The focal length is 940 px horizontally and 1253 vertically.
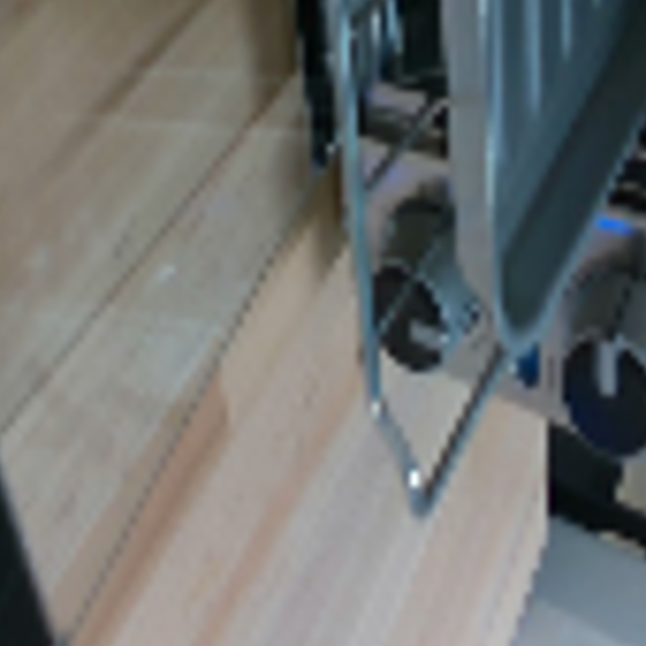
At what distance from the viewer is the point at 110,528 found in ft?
0.895

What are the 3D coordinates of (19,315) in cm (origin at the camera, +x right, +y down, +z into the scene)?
(-7.4, -0.1, 22.8)

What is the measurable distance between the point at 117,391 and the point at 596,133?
142 mm

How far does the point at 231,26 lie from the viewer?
28.2 cm

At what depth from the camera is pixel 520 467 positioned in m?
0.669

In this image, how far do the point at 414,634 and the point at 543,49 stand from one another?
365 millimetres

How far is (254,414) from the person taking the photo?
34.2 centimetres

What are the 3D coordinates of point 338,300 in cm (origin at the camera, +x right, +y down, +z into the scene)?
(0.6, -0.7, 38.5)

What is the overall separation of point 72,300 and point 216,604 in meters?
0.131

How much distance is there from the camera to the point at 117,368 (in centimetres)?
26.5

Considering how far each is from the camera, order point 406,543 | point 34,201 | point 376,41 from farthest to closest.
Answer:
point 406,543 > point 376,41 > point 34,201

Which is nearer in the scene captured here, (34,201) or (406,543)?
(34,201)

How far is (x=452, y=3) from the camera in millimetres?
178

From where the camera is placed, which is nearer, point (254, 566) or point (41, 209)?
point (41, 209)

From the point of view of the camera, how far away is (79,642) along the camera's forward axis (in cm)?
27.8

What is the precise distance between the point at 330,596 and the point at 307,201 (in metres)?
0.152

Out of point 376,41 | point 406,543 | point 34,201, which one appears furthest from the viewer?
point 406,543

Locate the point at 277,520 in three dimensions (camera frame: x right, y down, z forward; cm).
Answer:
(-1.8, 5.8, 37.3)

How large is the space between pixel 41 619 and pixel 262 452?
16.4 centimetres

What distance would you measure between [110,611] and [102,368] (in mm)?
64

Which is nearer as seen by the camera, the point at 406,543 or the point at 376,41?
the point at 376,41

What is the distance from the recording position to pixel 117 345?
0.263 meters

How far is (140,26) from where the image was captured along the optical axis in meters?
0.247
